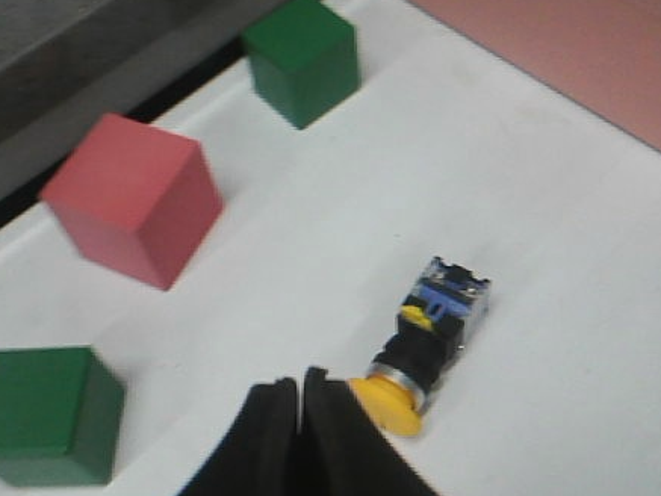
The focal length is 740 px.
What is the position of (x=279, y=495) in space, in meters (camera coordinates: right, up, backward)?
(-0.006, -0.028, -0.084)

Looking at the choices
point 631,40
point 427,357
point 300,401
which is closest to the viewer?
point 300,401

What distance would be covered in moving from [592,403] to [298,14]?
26.2 centimetres

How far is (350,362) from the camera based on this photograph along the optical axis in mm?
365

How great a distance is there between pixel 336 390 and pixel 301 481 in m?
0.014

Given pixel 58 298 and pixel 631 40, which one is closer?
pixel 631 40

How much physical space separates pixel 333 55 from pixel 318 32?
0.015 metres

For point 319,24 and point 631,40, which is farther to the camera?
point 319,24

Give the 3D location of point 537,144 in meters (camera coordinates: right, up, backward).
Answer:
(0.115, 0.058, -0.421)

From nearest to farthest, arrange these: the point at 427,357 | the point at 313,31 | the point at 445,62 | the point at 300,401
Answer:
the point at 300,401 < the point at 427,357 < the point at 313,31 < the point at 445,62

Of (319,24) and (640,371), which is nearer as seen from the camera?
(640,371)

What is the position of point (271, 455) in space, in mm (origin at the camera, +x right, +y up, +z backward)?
(-7, -25, -90)

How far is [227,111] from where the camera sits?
46.6cm

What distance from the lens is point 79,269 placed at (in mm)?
412

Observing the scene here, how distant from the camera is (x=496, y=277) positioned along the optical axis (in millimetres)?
380

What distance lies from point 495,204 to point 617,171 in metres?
0.066

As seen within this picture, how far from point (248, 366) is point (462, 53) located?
23.8cm

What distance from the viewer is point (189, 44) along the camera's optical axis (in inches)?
17.68

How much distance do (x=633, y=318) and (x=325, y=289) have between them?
14.8 cm

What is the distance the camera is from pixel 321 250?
40.2cm

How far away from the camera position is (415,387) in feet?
1.057

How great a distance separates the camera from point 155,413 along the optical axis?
14.21 inches

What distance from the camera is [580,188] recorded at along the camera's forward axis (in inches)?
15.79
